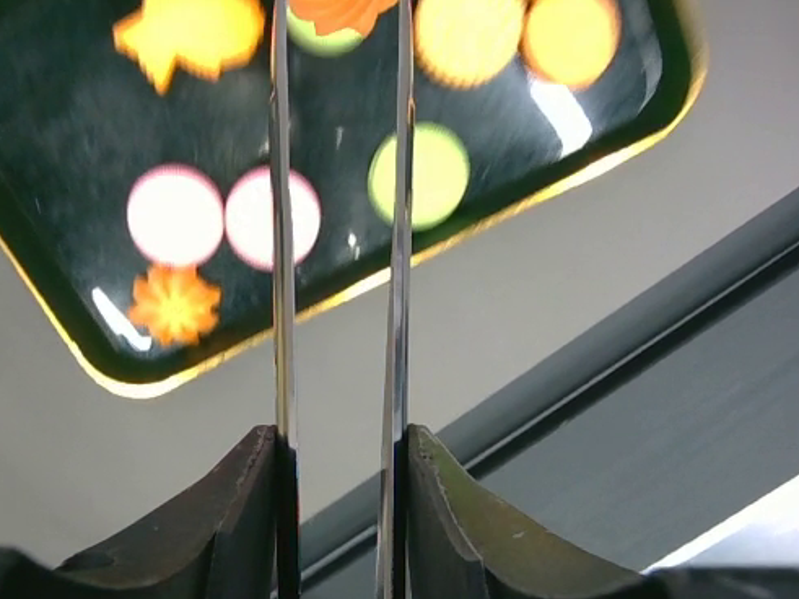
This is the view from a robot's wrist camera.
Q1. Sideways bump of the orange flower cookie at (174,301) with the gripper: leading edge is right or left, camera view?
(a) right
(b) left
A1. b

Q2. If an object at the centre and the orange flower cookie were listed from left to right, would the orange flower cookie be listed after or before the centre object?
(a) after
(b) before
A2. b

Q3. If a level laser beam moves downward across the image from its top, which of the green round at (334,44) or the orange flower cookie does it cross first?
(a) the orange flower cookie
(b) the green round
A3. b

